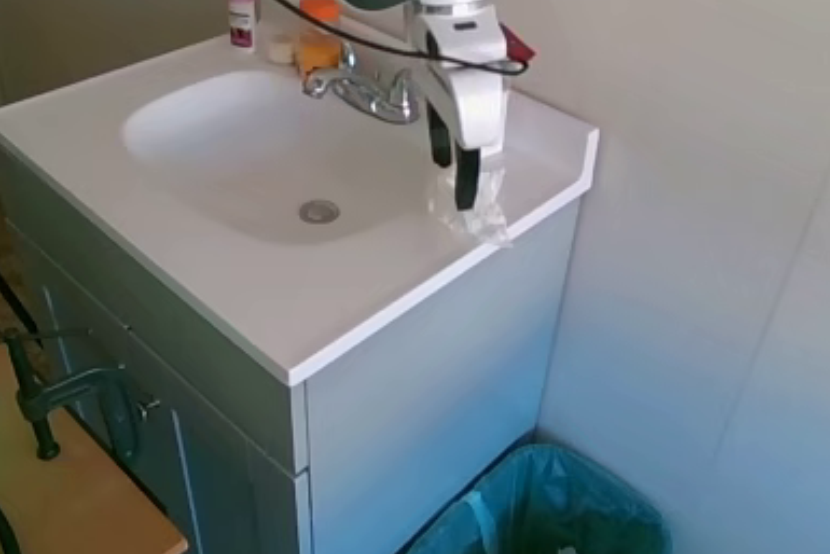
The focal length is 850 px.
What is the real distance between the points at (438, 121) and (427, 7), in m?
0.170
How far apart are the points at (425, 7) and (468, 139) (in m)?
0.129
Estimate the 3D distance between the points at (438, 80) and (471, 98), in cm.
7.9
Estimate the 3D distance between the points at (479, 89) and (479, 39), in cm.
4.4
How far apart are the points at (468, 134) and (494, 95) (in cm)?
4.3
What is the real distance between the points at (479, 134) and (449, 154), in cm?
16.6
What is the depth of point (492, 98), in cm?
77.9
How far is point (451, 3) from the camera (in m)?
0.784
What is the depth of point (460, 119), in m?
0.780
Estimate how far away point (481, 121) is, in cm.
78.5
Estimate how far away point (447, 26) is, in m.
0.780
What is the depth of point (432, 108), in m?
0.925
